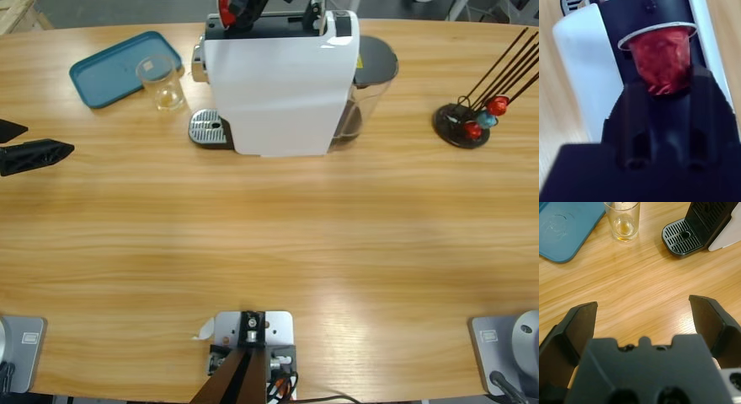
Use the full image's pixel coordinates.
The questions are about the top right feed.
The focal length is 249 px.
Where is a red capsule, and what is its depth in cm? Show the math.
Position in the image: (661, 59)
Opposite edges: (659, 29), (674, 92)
Size in pixels = sqrt((674 - 659)**2 + (92 - 29)**2) = 65 px
True size ~ 2.9 cm
Distance = focal length * true size / size in pixels = 249 * 2.9 / 65 = 11.1 cm
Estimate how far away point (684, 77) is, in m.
0.112
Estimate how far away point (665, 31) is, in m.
0.112
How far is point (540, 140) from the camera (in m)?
0.312
